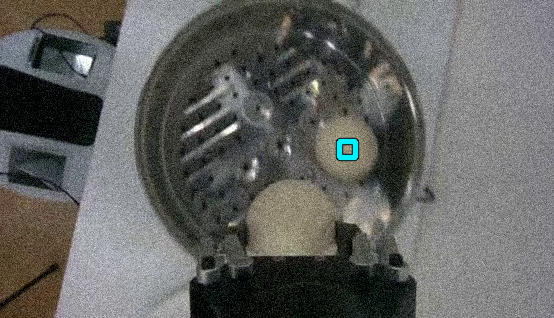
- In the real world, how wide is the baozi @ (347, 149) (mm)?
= 70
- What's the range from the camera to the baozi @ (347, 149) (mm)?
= 314
